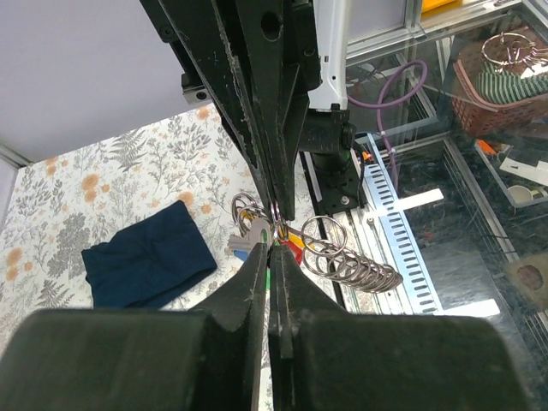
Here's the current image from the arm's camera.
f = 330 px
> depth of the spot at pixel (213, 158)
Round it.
69 cm.
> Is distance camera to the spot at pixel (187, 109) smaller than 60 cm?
No.
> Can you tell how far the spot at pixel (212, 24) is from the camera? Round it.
13 cm.
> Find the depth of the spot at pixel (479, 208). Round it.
51 cm.
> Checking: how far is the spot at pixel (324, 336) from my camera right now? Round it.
3 cm.
